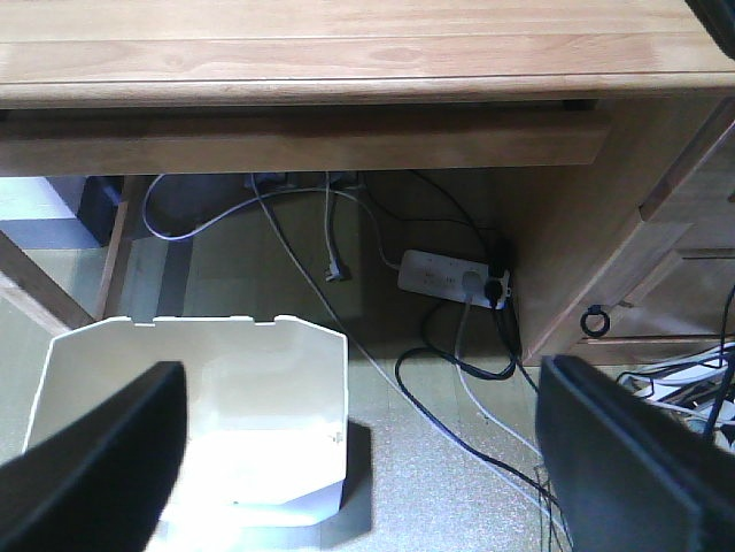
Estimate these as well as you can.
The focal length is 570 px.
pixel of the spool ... Not found.
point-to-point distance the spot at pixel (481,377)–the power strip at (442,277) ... 9 inches.
